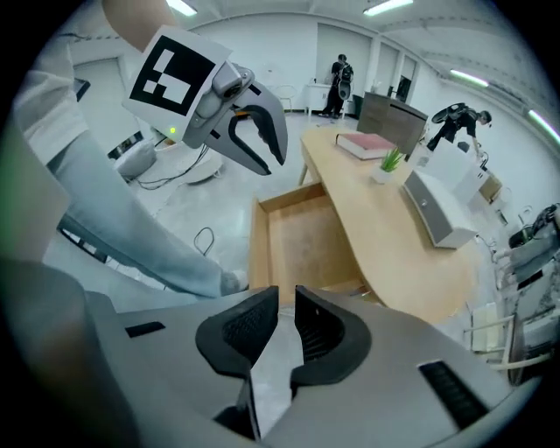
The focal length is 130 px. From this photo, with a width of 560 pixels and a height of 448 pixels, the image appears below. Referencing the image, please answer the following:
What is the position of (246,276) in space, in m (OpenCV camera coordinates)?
(-0.195, 0.259, 0.606)

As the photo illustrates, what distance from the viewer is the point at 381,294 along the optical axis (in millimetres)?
184

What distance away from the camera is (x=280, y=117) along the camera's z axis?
136 millimetres

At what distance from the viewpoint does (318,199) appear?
46.7 centimetres

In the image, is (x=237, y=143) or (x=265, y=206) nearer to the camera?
(x=237, y=143)

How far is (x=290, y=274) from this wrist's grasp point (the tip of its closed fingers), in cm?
27.7

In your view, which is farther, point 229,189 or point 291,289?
point 229,189

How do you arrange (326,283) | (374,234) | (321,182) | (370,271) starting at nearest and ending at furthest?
(370,271), (374,234), (326,283), (321,182)

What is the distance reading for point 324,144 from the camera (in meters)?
0.520

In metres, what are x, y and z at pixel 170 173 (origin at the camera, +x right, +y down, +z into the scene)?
(-1.504, -0.653, 1.324)

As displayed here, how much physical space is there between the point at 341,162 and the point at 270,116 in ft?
1.226

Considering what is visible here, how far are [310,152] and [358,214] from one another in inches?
12.71

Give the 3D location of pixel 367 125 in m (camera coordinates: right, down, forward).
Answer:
(1.001, -1.209, 1.241)

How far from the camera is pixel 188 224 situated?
2.780 feet

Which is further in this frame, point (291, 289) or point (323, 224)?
point (323, 224)

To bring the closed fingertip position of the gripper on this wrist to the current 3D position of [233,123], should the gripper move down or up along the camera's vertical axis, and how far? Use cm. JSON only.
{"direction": "up", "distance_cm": 17.3}

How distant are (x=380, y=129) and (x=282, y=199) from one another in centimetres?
155.7

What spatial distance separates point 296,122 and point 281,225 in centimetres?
279.3

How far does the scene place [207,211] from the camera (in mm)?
911

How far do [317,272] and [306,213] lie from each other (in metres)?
0.206

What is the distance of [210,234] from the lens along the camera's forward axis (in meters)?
0.795

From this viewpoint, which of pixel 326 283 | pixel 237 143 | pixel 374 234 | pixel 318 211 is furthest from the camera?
pixel 318 211

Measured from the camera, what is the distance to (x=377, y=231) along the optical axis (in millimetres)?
258

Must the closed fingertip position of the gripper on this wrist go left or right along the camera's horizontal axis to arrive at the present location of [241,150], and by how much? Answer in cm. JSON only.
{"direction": "left", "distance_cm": 4.8}

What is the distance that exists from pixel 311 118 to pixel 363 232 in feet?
11.499

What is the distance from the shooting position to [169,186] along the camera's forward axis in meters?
1.156

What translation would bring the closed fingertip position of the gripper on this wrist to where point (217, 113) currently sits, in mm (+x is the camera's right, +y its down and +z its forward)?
(-66, -171, 0)
